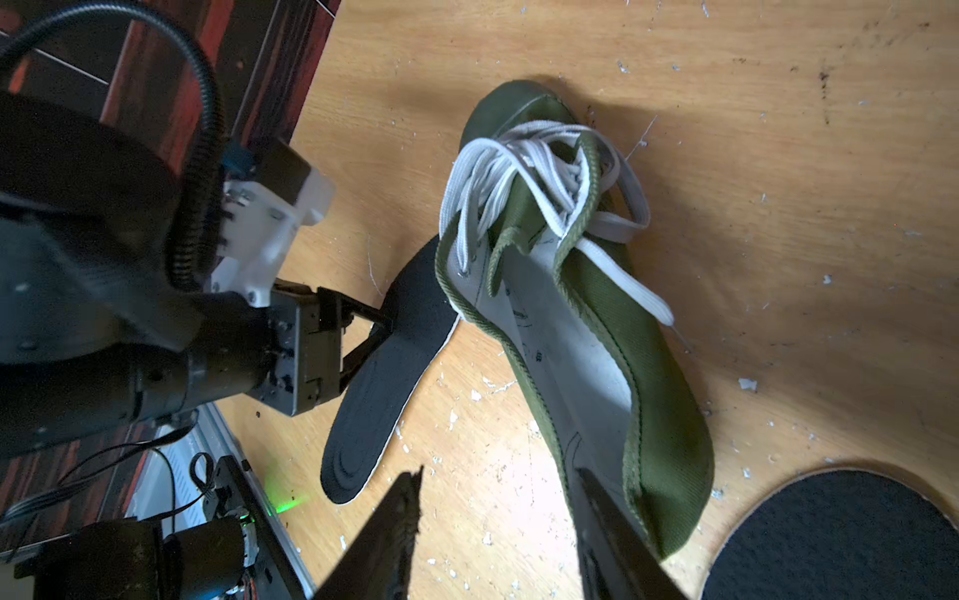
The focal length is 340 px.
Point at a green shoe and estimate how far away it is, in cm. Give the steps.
Location: (497, 280)
Edges: (471, 116), (701, 510)
Size in pixels = √((701 - 471)² + (510 - 116)²) = 456 px
Actual size ≈ 23.9 cm
Depth = focal length · actual size / size in pixels = 340 · 23.9 / 456 = 17.8 cm
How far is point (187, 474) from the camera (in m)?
0.445
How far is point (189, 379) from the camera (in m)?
0.157
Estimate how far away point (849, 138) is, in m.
0.157
